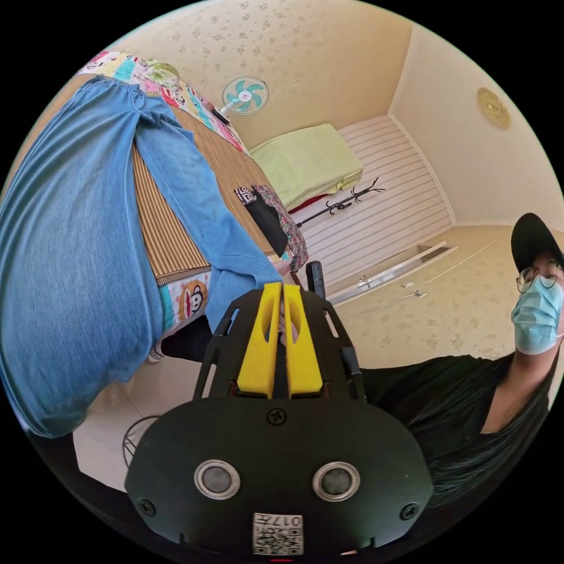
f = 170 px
point x=260, y=154 depth estimate ... 7 feet
point x=313, y=201 z distance from camera ... 8 feet
nearer of point x=299, y=170 and point x=382, y=257 ... Point x=299, y=170
point x=378, y=166 camera depth ... 7 feet
estimated depth of point x=383, y=241 ... 8 feet
point x=393, y=297 depth ... 5 feet
point x=393, y=297 to point x=299, y=170 dist ... 7 feet
